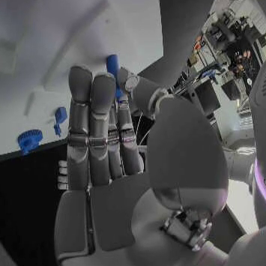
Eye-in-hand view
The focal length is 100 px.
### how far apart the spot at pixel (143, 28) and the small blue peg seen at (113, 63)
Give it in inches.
2.2 in

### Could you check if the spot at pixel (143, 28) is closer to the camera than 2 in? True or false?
false

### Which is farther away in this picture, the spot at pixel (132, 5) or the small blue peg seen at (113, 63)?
the small blue peg seen at (113, 63)

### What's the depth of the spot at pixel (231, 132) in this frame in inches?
88.4 in

